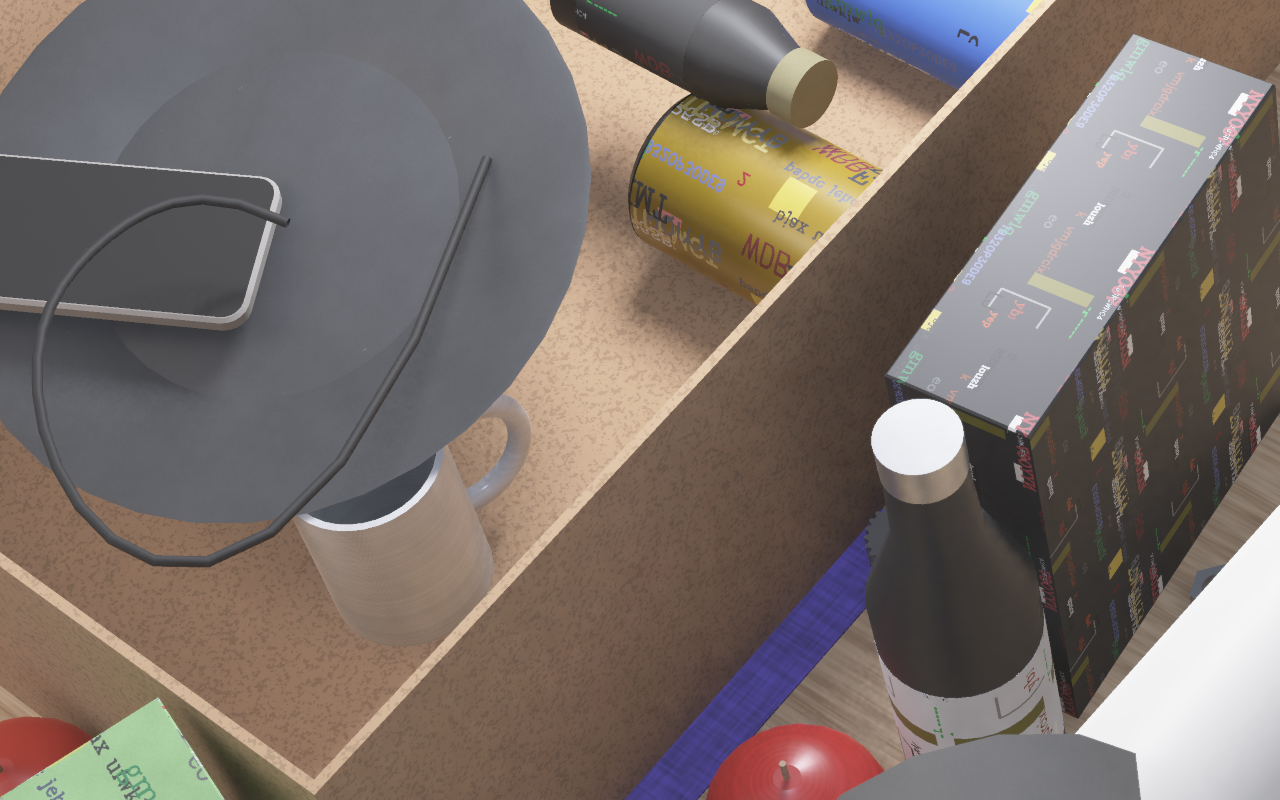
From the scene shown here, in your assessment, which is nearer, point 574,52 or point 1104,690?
point 1104,690

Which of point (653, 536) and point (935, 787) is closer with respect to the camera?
point (935, 787)

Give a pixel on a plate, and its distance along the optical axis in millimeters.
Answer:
(347,259), 1347 millimeters

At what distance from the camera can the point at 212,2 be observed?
4.593 feet

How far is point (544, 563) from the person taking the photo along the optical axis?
3.843 ft

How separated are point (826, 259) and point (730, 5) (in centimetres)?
18.8

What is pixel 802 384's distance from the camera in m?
1.25

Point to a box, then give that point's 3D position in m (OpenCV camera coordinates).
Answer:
(1118,342), at (0.166, -0.020, 1.166)

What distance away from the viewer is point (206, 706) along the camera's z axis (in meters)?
1.16

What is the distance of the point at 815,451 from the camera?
1.29 m

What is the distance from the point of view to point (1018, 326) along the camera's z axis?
1.16 metres

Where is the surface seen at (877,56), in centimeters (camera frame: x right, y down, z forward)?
(10.5, -15.2, 149.2)

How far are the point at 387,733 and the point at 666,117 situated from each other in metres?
0.35

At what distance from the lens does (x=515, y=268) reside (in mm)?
1320

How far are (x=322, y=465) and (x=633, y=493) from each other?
0.16m

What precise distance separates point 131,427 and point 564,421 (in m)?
0.19

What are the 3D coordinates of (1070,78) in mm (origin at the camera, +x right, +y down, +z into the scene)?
(167, -125, 1307)

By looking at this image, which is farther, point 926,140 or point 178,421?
point 178,421

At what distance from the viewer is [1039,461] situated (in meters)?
1.15
